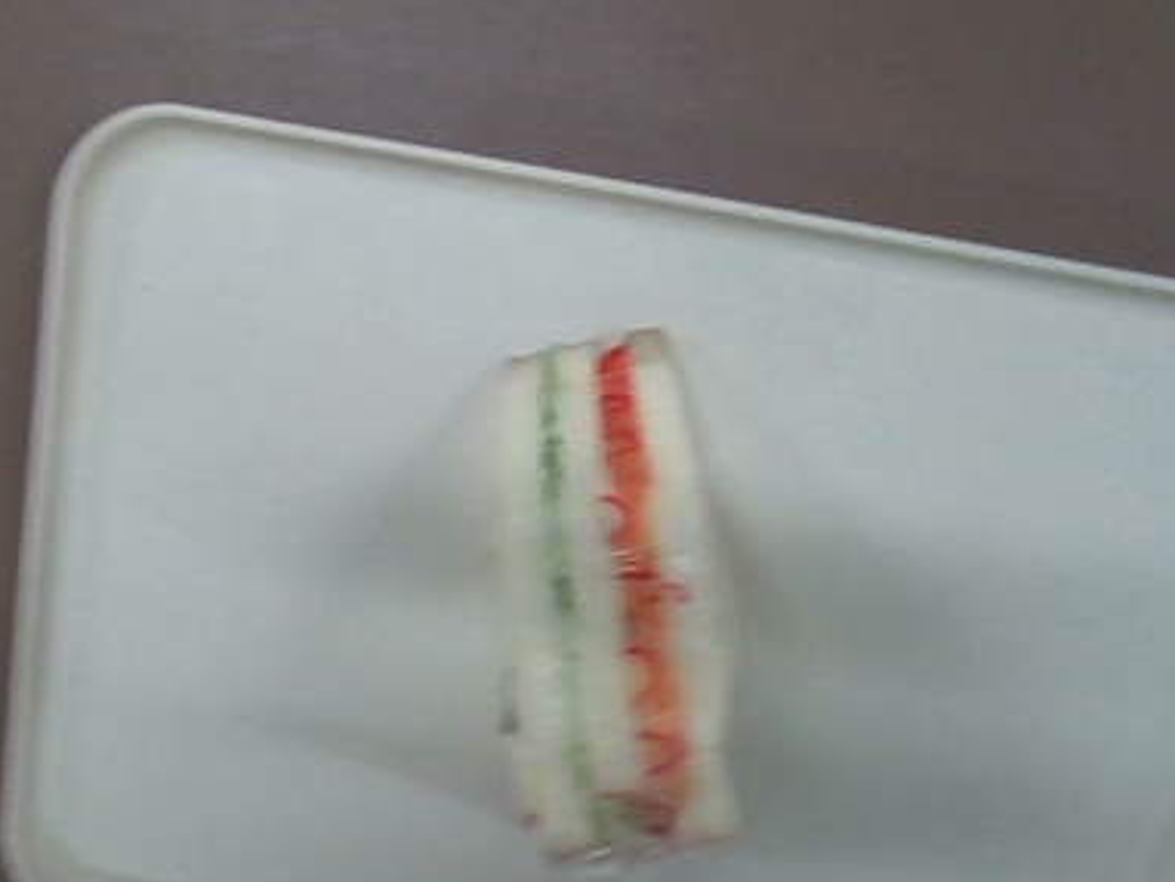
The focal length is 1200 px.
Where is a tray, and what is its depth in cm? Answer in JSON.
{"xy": [263, 448], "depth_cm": 36.6}
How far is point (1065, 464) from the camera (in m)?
0.342
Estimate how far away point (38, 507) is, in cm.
37.5
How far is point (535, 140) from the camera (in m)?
0.336
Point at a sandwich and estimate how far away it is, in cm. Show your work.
Position in the image: (618, 596)
Edge pixels: (598, 342), (628, 854)
Apparent span = √((628 − 598)² + (854 − 342)²) = 513 px
Real span ≈ 14.4 cm
Depth = focal length × real span / apparent span = 1200 × 14.4 / 513 = 33.7 cm
